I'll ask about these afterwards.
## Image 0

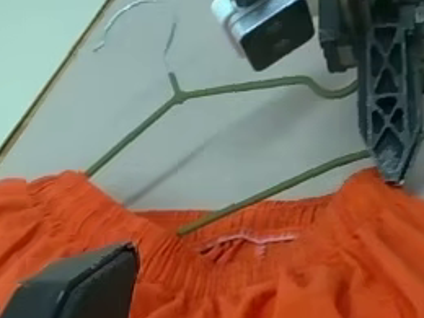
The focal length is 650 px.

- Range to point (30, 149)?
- 48.6 centimeters
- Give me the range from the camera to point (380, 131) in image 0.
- 32.0 centimeters
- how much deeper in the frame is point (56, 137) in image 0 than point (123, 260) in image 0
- 38.5 centimeters
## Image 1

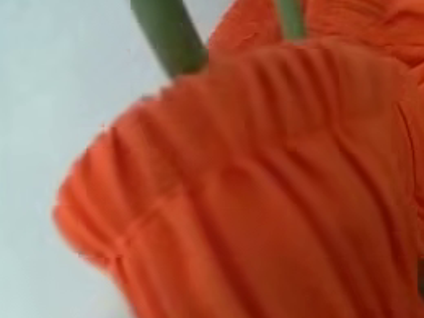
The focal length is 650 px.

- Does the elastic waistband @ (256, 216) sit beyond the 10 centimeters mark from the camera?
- no
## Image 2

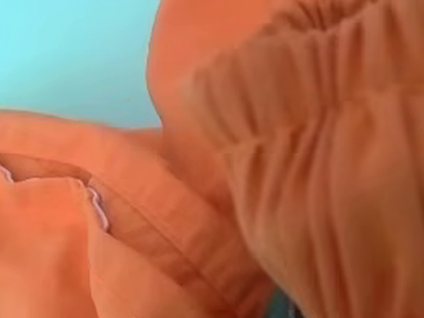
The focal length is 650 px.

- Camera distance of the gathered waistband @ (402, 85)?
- 5.9 centimeters
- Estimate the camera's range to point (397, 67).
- 5.9 centimeters
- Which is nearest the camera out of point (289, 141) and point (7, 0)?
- point (289, 141)
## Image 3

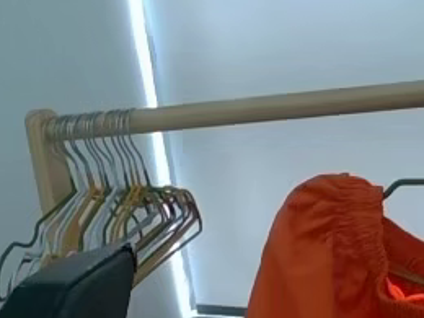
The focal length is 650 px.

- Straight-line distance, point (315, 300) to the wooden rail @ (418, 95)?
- 41.8 centimeters
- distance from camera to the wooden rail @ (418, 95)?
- 69.8 centimeters
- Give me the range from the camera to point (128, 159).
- 81.1 centimeters
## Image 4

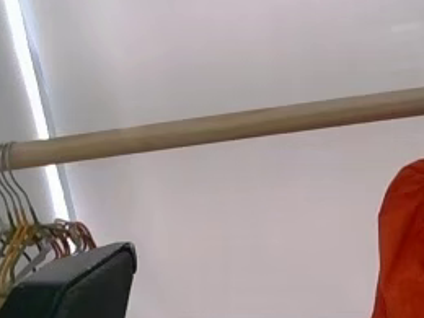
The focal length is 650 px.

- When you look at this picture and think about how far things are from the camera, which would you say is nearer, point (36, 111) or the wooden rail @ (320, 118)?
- the wooden rail @ (320, 118)
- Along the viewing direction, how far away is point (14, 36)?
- 131.1 centimeters
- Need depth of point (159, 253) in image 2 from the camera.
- 9.3 centimeters
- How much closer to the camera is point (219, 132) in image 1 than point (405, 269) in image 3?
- 30.2 centimeters
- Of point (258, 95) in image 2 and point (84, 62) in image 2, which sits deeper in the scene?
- point (84, 62) in image 2
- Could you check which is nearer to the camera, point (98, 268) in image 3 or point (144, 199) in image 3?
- point (98, 268) in image 3
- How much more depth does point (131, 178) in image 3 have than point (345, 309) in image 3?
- 46.3 centimeters
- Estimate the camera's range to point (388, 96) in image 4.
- 63.7 centimeters
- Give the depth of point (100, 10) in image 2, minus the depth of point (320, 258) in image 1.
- 19.2 centimeters
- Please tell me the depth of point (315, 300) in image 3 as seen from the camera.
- 34.6 centimeters
